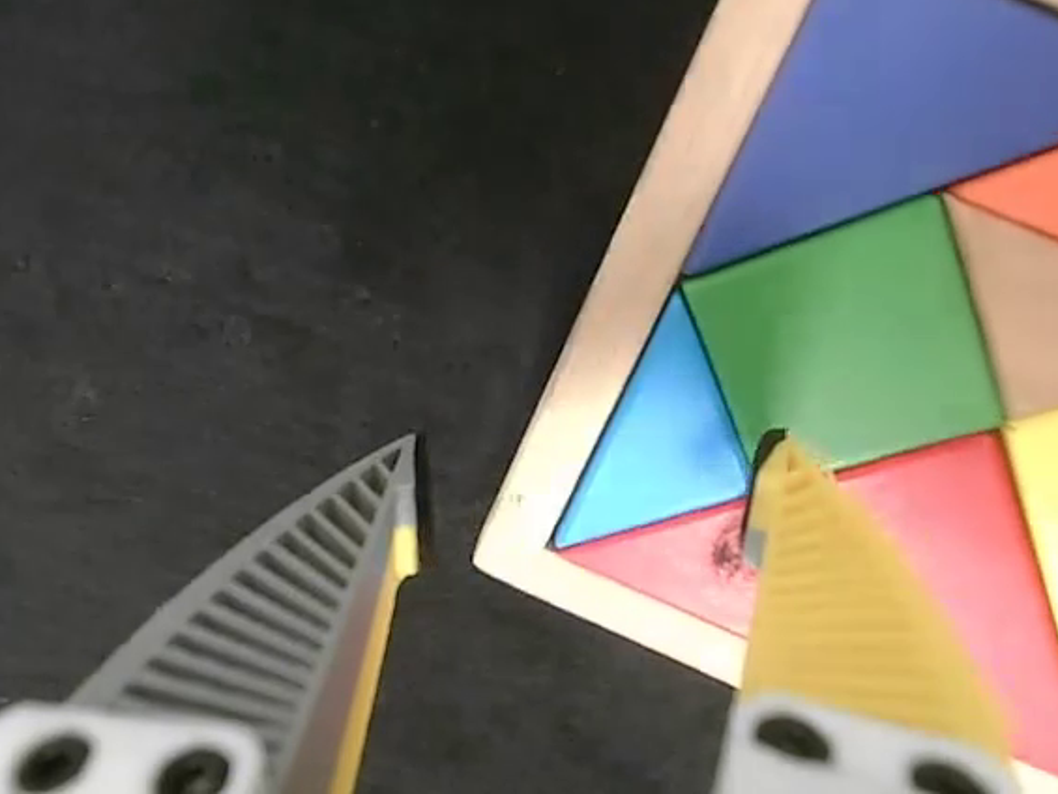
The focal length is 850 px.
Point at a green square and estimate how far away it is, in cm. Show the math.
Position in the image: (841, 336)
Edge pixels: (811, 238), (877, 457)
Apparent span = sqrt((877 - 811)**2 + (457 - 238)**2) = 229 px
True span ~ 3.5 cm
Depth = focal length * true span / apparent span = 850 * 3.5 / 229 = 13.0 cm
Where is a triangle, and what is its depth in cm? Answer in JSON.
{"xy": [1028, 279], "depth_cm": 11.7}
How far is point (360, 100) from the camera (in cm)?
12.7
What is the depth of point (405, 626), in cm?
15.8
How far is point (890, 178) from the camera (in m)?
0.117
